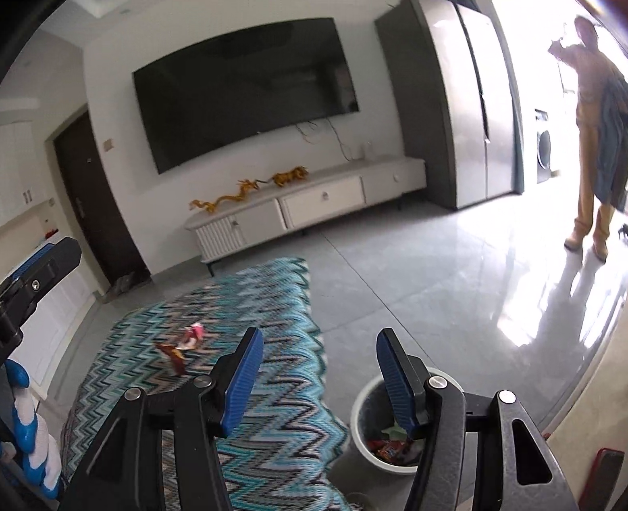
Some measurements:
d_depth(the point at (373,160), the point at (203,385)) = 1.751 m.
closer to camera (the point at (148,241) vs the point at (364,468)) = The point at (364,468).
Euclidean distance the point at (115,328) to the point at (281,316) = 0.540 m.
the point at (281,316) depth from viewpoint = 0.425 m.
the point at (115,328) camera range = 0.528 m.
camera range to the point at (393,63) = 1.501 m.
